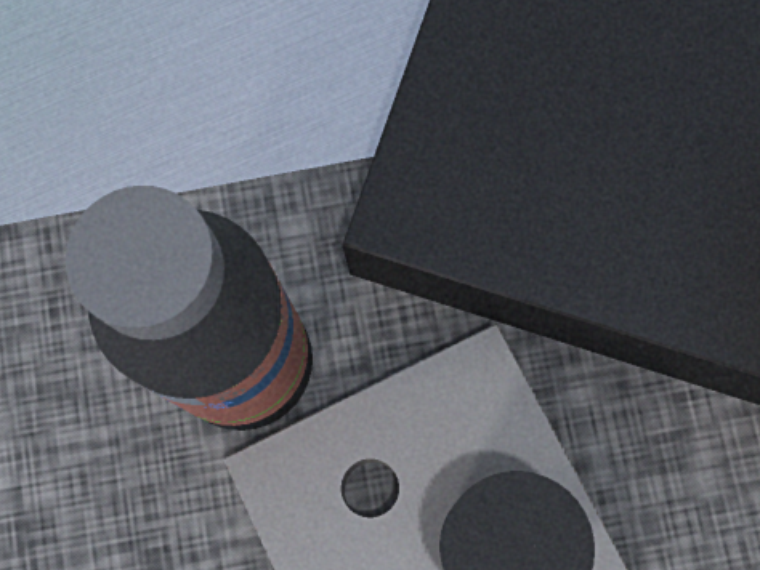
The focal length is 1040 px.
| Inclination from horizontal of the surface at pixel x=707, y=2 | 0 deg |
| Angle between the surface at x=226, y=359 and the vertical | 21 deg |
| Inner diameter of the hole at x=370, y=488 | 0.7 inches |
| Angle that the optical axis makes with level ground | 76 deg |
